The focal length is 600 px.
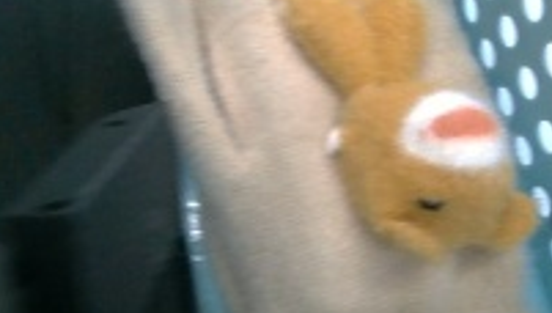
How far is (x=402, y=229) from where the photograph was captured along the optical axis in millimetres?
118

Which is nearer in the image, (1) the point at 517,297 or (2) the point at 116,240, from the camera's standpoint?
(2) the point at 116,240

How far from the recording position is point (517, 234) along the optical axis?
0.418 feet

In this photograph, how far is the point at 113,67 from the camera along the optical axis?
0.158 meters

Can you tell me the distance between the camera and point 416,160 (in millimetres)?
118

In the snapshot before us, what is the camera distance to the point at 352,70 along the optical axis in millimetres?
135

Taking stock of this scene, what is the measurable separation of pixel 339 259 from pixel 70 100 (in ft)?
0.260

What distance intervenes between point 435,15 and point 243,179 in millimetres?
70

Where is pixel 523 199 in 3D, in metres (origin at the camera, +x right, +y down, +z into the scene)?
(0.056, 0.010, 0.129)

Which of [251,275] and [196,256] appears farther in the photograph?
[196,256]

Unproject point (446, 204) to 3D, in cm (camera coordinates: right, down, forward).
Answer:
(3.5, 1.0, 11.7)

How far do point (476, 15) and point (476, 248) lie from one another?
0.070 metres

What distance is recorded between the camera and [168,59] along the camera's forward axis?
0.137 m

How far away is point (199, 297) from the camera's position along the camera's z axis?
0.534 ft

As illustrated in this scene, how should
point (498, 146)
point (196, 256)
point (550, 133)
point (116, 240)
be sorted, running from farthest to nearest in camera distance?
1. point (196, 256)
2. point (550, 133)
3. point (498, 146)
4. point (116, 240)

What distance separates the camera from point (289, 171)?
131mm

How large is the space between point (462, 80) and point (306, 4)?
4.5 centimetres

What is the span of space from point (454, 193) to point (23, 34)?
11.4 centimetres

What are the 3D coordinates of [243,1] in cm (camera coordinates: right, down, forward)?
(-0.8, -3.8, 14.8)

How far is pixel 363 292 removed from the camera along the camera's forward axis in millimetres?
127

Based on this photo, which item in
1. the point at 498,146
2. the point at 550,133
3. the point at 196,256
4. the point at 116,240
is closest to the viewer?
the point at 116,240

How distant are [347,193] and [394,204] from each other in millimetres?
12

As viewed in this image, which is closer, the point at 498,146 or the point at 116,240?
the point at 116,240
